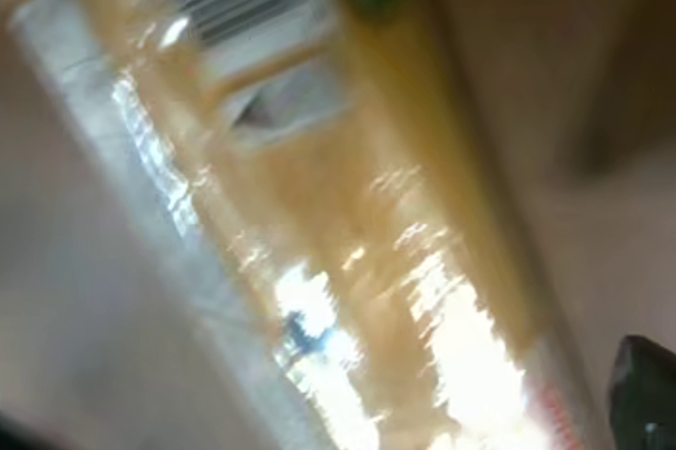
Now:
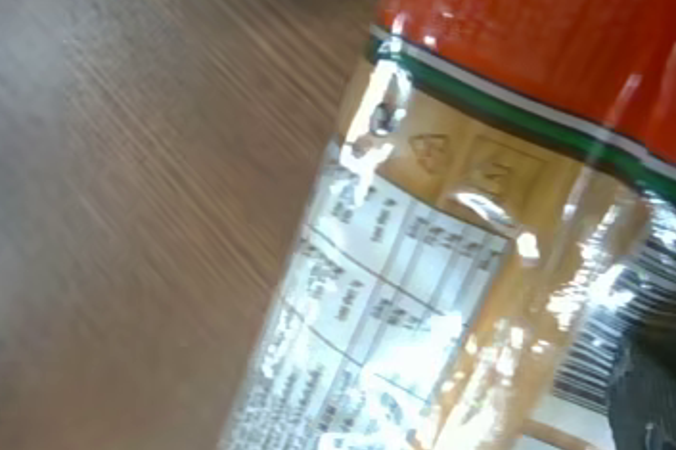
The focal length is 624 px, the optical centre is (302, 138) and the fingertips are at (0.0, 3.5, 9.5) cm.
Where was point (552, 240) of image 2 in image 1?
out of view
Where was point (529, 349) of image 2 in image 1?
[151, 43]
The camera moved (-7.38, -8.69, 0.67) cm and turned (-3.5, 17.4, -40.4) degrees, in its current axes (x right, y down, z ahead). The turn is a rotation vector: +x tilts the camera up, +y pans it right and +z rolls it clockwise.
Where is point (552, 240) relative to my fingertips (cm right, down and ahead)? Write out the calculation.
Same point in image 1: out of view, so can't triangulate
Depth ~ 9.1 cm
Right of the camera = (x - centre x) * depth / focal length = (552 - 302) * 9.1 / 624 = 3.6 cm
Down from the camera = (y - centre y) * depth / focal length = (240 - 138) * 9.1 / 624 = 1.5 cm
Offset = (right, down, depth) - fingertips = (3.6, 1.5, 9.1) - (0.0, 3.5, 9.5) = (3.6, -2.0, -0.4) cm
Between the fingers? no
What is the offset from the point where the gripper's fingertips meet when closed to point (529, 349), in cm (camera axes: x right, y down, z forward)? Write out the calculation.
Same point in image 1: (151, 43)
Lens distortion: small
Corrected for the turn = (151, 43) rotated by (3.5, -17.4, 40.4) degrees = (71, -160)
Parallax in y = -160 - 349 = -509 px
Pixels from centre = -160 - 138 = -298 px
Depth = (focal length * move down - pixels from centre * move ahead) / parallax = (624 * (-8.69) - (-298) * 0.67) / (-509) = (-5422.56 - (-199.66)) / (-509) = -5222.9 / (-509) = 10.3 cm
Right of the camera = (x - centre x) * depth / focal length = (529 - 302) * 10.3 / 624 = 3.7 cm
Down from the camera = (y - centre y) * depth / focal length = (349 - 138) * 10.3 / 624 = 3.5 cm
Offset = (right, down, depth) - fingertips = (3.7, 3.5, 10.3) - (0.0, 3.5, 9.5) = (3.7, 0.0, 0.8) cm
Between the fingers? maybe
